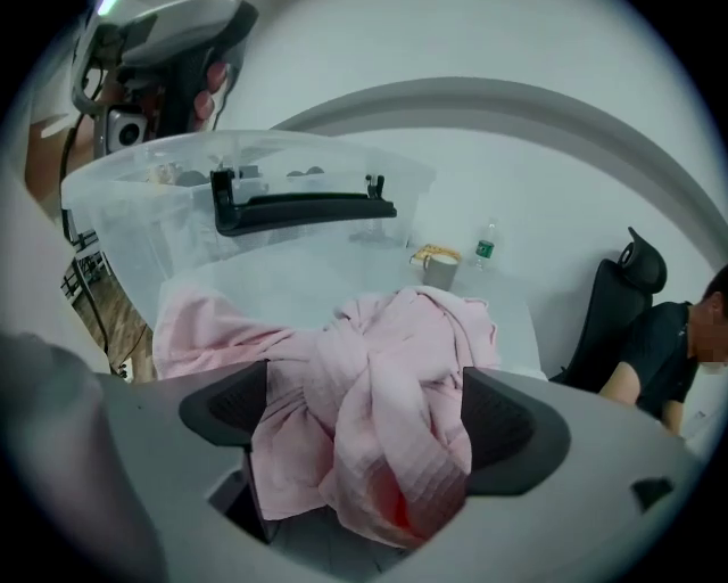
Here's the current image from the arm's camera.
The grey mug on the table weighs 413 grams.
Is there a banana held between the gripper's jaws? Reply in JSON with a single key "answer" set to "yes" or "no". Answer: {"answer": "no"}
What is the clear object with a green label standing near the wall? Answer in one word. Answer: Bottle
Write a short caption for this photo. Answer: Gripper over a bunched pink cloth
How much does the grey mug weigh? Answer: The grey mug weighs 413 grams.
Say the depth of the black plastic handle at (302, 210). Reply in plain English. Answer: Seen from the camera, the black plastic handle at (302, 210) lies at a depth of 0.113m.
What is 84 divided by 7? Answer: It is 12
